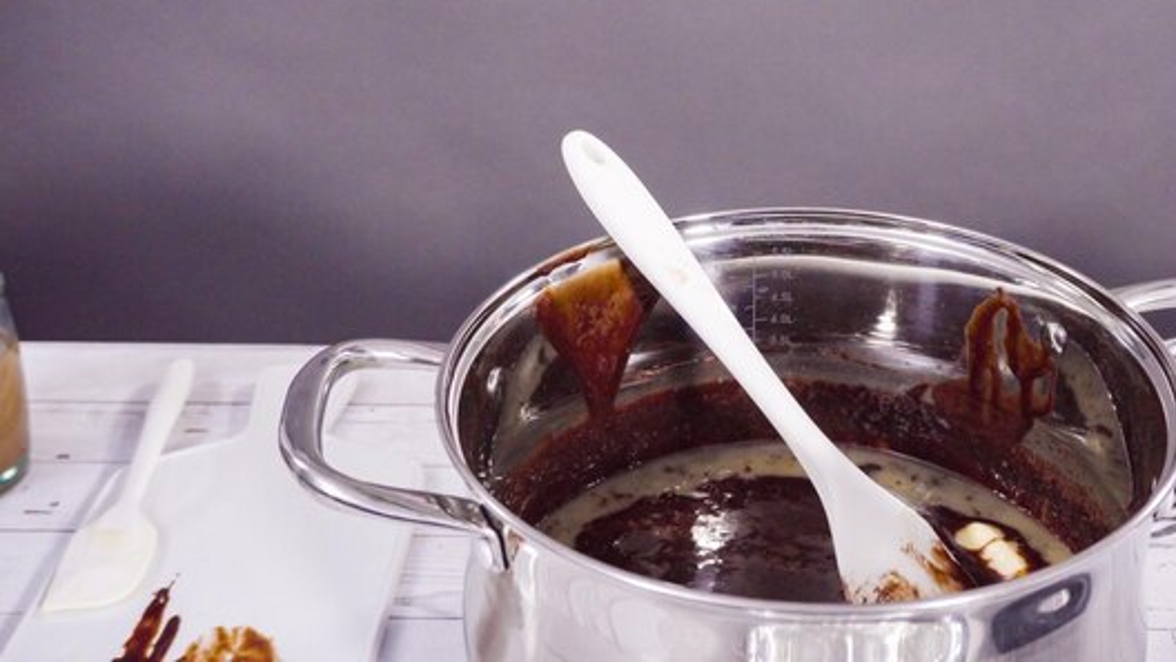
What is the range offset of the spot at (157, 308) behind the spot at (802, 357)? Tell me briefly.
Approximately 22.3 centimetres.
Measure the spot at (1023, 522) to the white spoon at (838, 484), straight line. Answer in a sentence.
They're about 8.9 centimetres apart.
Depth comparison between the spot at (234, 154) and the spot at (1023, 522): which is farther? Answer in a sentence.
The spot at (234, 154) sits farther back.
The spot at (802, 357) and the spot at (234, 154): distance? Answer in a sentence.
I'd say 31.9 centimetres.
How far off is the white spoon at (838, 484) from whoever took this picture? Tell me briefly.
Looks like 73.5 centimetres.
